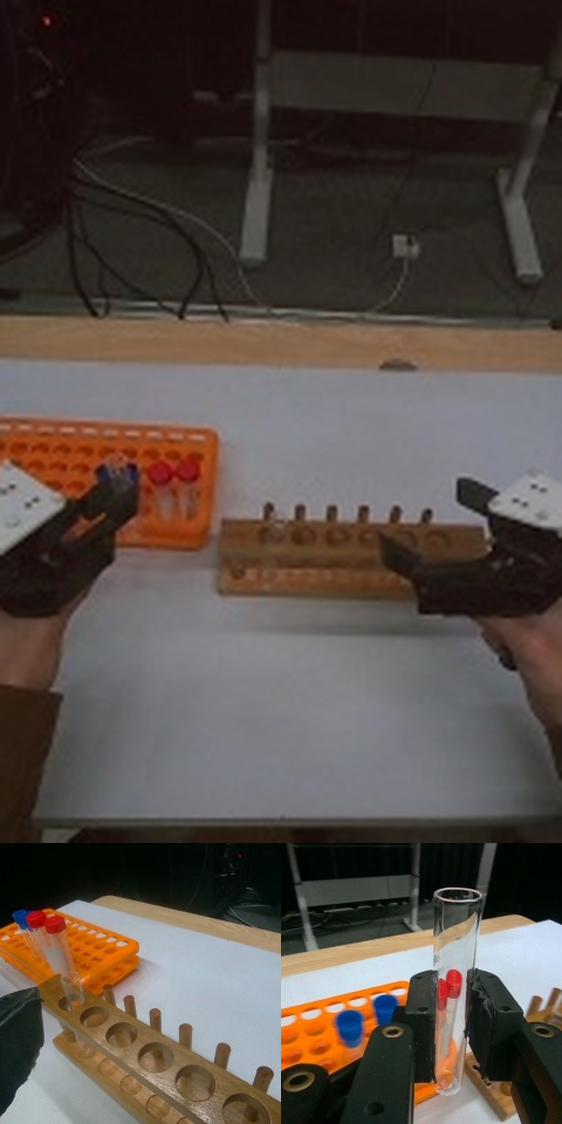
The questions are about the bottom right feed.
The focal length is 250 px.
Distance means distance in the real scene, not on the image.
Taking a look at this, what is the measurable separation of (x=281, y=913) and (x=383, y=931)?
31.20 inches

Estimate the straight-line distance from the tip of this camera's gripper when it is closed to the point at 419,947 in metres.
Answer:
0.36

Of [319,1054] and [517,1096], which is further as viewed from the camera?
[319,1054]

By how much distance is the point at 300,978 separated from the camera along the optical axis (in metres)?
0.36

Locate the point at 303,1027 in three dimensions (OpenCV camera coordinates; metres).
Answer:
(-0.105, 0.039, 0.227)

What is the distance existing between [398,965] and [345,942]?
138.6cm

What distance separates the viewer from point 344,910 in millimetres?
2120

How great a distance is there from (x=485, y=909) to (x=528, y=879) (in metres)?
0.33

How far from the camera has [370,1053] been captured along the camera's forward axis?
0.208ft

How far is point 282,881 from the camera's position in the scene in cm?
182.9

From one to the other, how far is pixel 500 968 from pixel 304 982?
0.30 metres

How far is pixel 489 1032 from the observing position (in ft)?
0.25

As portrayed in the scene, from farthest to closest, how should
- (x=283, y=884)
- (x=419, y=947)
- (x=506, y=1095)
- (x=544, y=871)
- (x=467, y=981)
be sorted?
(x=283, y=884) > (x=544, y=871) > (x=419, y=947) > (x=506, y=1095) > (x=467, y=981)

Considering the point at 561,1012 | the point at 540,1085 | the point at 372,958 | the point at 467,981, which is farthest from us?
the point at 372,958

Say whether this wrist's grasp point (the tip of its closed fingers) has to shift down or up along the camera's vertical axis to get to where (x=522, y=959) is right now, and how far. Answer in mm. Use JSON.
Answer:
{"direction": "up", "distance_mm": 50}

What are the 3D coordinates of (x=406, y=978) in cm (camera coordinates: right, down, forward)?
(-2.2, -0.8, 38.2)

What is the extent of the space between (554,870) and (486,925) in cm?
81.9

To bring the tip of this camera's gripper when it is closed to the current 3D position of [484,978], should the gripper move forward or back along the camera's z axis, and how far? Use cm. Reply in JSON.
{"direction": "back", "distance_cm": 2.0}

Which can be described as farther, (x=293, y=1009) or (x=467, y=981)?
(x=293, y=1009)

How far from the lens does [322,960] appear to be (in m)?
0.44

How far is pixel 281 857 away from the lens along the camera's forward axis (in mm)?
1745

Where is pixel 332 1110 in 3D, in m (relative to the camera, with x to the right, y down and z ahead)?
(-0.022, 0.031, 0.063)

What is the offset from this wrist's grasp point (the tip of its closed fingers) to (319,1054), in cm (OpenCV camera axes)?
(-9.9, 5.3, 10.2)

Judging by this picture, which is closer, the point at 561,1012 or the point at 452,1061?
the point at 452,1061

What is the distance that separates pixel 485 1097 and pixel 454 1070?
159 millimetres

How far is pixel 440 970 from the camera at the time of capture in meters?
0.08

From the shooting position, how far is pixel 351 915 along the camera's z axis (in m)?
2.06
